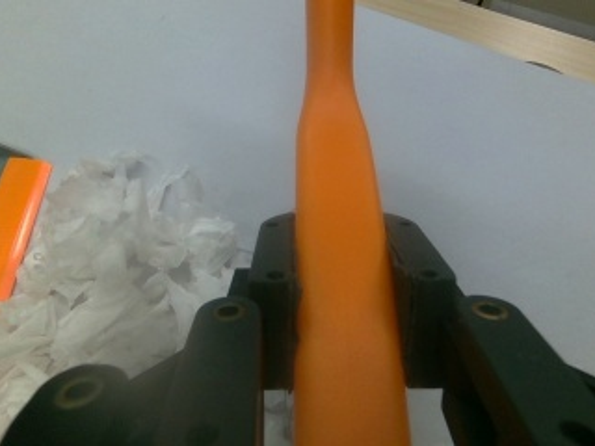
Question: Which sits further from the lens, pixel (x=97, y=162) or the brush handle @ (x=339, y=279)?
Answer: pixel (x=97, y=162)

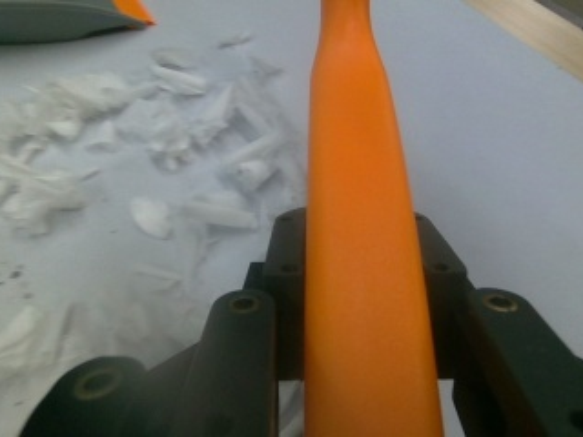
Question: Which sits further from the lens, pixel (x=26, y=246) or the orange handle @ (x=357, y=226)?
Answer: pixel (x=26, y=246)

